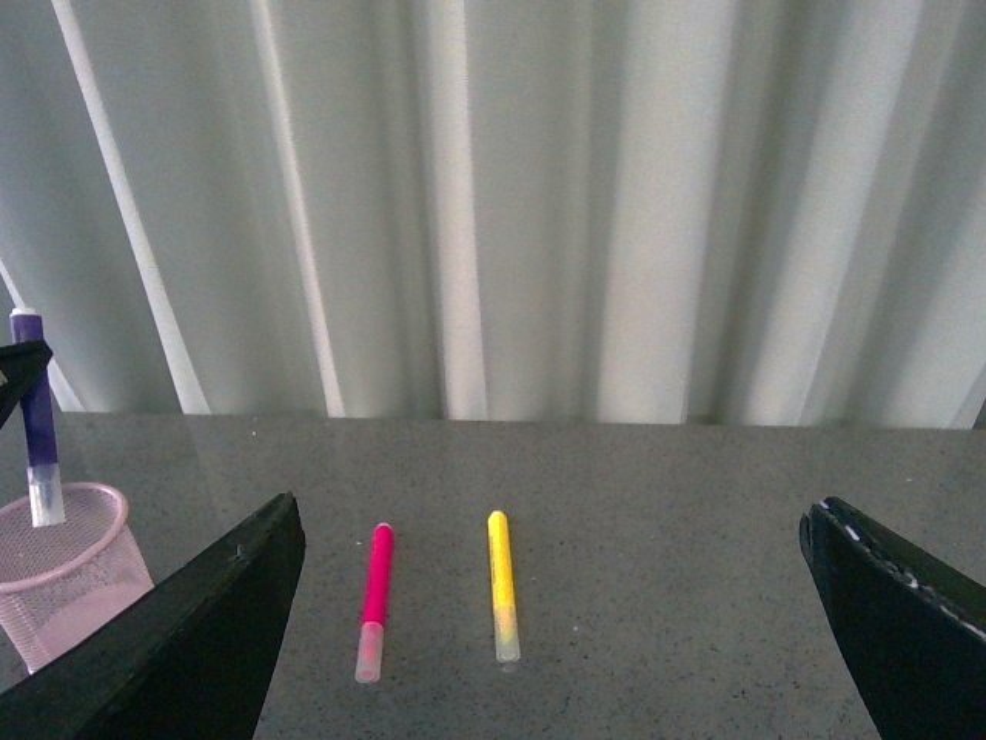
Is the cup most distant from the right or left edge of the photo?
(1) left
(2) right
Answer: 2
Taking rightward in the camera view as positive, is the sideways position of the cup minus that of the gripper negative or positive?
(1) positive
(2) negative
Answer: 2
